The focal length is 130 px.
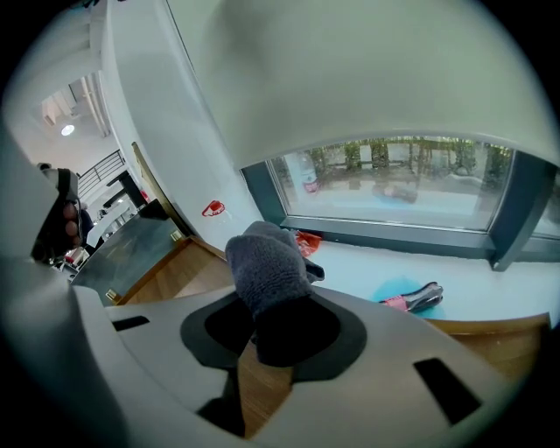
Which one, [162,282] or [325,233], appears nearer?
[162,282]

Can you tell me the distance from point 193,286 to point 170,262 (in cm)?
14.9

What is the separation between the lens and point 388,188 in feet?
1.482

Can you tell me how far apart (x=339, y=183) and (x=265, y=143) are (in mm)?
413

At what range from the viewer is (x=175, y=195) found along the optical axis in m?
0.308

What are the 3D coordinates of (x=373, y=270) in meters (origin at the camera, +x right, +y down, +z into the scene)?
(0.295, 0.159, 0.346)

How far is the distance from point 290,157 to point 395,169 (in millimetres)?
472

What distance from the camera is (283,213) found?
645 millimetres

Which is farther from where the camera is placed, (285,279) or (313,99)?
(313,99)

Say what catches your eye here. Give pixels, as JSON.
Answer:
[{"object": "cloth", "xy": [267, 262]}]

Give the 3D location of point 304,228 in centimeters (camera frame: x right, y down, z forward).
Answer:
(11.0, 3.7, 54.9)

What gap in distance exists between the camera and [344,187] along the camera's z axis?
56.3 centimetres

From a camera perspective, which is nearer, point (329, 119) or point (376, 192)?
point (329, 119)

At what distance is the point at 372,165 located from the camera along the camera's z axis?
17.37 inches

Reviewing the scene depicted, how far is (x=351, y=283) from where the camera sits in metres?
0.345

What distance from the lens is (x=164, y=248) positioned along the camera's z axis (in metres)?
0.286

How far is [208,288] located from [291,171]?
63.4 cm

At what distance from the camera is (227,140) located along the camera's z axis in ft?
1.181
